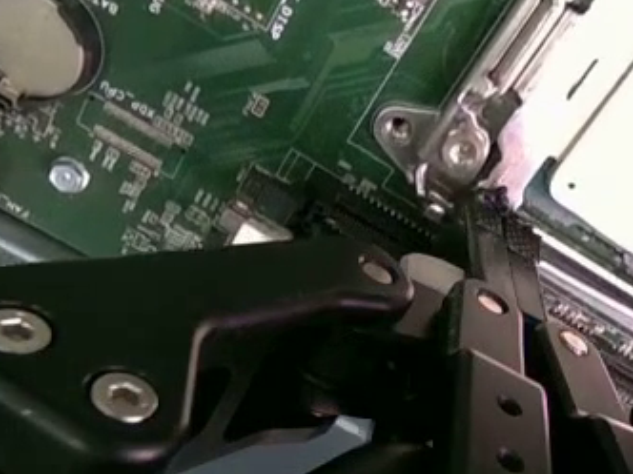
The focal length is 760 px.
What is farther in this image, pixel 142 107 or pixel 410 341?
pixel 142 107

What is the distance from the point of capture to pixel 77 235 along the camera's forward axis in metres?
0.175

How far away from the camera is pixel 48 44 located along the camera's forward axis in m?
0.151

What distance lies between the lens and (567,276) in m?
0.156

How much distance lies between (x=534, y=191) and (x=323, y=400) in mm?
64

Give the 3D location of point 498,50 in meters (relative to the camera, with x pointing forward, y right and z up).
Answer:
(0.136, 0.033, 0.034)

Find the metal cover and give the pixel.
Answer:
[630,27]

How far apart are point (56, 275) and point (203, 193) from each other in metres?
0.079

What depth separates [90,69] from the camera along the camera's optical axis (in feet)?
0.505

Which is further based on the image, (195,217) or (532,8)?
(195,217)

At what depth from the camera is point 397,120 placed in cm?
15.1

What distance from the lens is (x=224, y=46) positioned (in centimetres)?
15.1

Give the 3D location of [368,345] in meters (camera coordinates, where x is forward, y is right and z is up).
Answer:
(0.108, 0.008, -0.016)

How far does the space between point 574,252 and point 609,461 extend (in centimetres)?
6.9

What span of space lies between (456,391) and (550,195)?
6.7cm

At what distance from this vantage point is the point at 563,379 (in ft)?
0.346

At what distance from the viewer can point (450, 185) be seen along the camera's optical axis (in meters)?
0.149

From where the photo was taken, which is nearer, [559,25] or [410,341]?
[410,341]
